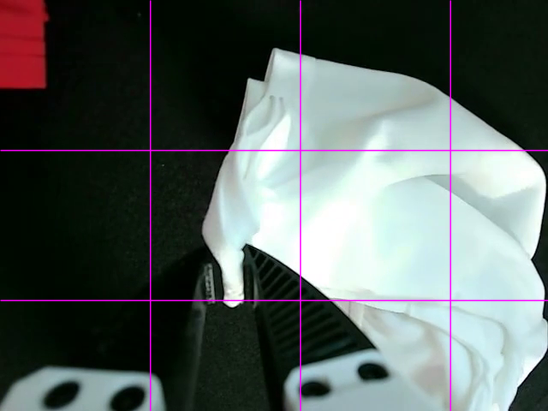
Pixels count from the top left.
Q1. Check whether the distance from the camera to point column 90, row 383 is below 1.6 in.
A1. Nope

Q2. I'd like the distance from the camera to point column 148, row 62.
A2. 7.4 in

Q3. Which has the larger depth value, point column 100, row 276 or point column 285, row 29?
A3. Point column 100, row 276

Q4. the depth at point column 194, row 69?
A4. 7.4 in

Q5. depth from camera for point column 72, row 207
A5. 8.1 in

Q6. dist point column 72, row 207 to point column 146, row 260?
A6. 1.9 in

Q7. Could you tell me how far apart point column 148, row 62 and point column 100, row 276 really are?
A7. 4.6 in

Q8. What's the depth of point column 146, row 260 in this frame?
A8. 8.2 in

